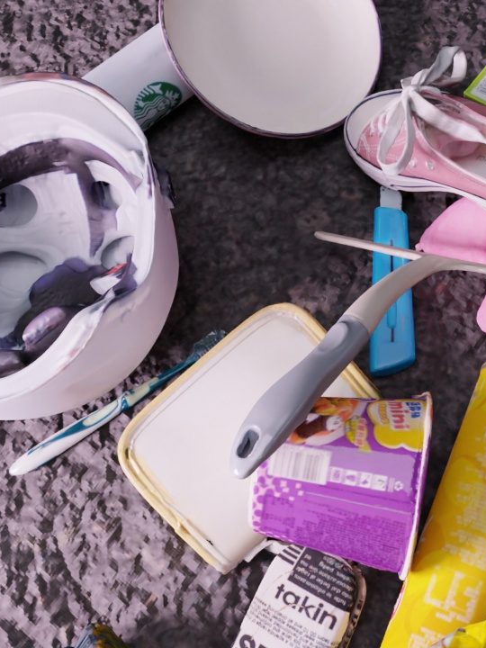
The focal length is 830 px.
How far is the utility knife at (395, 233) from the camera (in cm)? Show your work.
Edge pixels: (392, 189), (392, 374)
True size parallel to the image plane ≈ 14.3 cm
Size in the image = 374 − 189 = 185 px
Distance from the camera = focal length × true size ÷ size in the image = 830 × 14.3 ÷ 185 = 64.2 cm
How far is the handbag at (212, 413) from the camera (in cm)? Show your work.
Edge pixels: (174, 531), (355, 365)
True size parallel to the image plane ≈ 17.1 cm
Size in the image = √((355 − 174)² + (531 − 365)²) = 246 px
Distance from the camera = focal length × true size ÷ size in the image = 830 × 17.1 ÷ 246 = 57.7 cm
